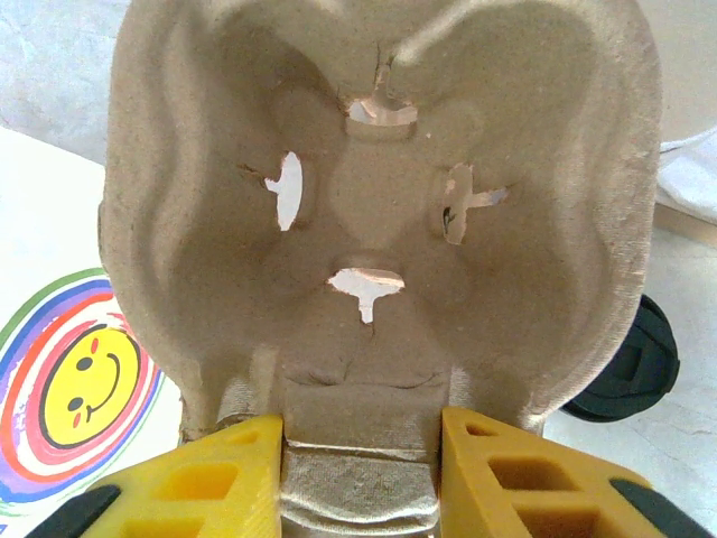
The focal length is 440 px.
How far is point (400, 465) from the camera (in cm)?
8.5
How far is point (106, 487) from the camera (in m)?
0.06
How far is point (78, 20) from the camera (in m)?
0.47
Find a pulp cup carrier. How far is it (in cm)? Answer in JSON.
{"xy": [370, 191], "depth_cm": 12.1}
